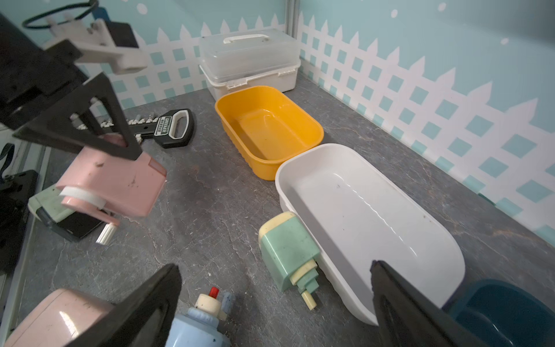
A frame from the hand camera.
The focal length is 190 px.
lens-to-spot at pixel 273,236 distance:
23.4 centimeters
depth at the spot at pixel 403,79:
45.6 centimeters
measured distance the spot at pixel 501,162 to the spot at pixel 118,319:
56.7 centimeters
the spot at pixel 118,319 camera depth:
6.2 centimeters
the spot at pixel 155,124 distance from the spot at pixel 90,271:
31.1 centimeters
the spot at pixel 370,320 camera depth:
19.9 centimeters
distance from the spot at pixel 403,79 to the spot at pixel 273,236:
46.6 centimeters
